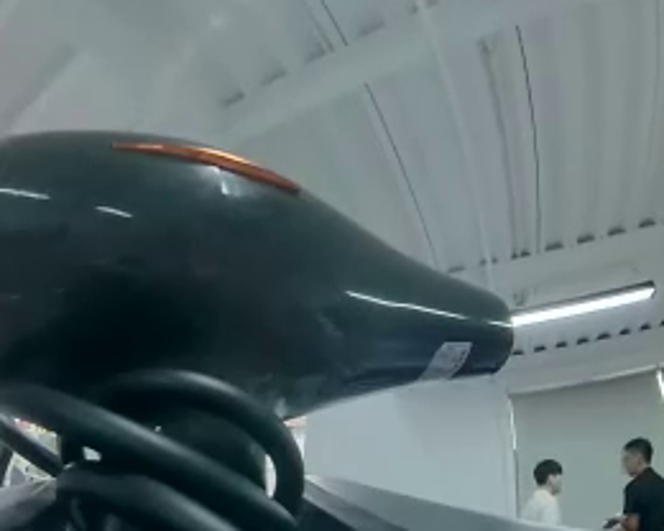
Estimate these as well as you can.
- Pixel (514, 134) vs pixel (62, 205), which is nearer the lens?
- pixel (62, 205)
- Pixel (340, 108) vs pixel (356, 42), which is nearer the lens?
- pixel (356, 42)
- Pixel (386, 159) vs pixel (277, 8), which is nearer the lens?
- pixel (277, 8)
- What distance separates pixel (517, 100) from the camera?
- 1.90 m
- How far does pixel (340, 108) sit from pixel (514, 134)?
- 0.94 m
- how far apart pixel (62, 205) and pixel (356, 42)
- 1.82 m
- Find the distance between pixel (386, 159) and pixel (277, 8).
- 0.98 m
